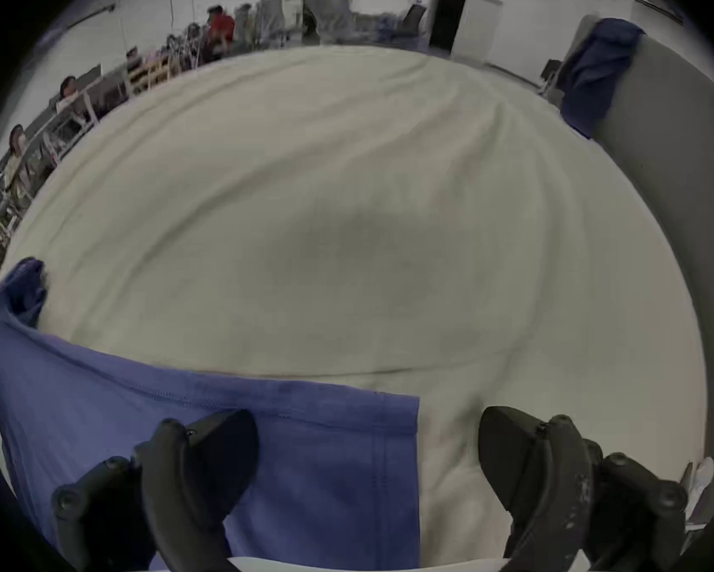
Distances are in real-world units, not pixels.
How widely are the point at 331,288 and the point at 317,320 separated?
16 mm

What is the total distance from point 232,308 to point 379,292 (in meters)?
0.07

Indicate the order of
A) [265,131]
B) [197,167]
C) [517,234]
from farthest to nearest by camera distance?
[265,131], [197,167], [517,234]

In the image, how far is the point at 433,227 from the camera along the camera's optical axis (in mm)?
130

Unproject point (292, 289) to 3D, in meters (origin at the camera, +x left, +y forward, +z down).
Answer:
(0.030, 0.109, 0.001)

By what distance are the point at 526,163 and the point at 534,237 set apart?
11.9 centimetres

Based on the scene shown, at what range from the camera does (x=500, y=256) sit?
4.91 inches

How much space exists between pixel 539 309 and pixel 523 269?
0.03 metres

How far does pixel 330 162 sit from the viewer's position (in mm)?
155

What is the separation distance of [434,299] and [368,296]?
3.3cm

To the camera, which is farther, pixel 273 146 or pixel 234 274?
pixel 273 146

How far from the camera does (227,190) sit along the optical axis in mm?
140

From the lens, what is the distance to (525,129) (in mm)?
239

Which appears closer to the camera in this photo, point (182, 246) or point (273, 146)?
point (182, 246)

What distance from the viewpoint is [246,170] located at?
15.0 cm

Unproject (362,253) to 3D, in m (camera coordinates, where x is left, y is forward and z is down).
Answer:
(-0.003, 0.120, -0.016)

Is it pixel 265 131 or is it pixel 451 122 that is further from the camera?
pixel 451 122

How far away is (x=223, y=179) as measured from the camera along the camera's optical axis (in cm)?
14.6

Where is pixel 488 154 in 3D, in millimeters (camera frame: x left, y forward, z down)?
(-121, 181, -125)

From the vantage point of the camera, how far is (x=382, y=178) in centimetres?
14.8

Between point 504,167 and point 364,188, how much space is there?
0.464 feet

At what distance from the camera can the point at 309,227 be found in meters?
0.13

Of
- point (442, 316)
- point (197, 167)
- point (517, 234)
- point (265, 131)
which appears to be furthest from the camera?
point (265, 131)
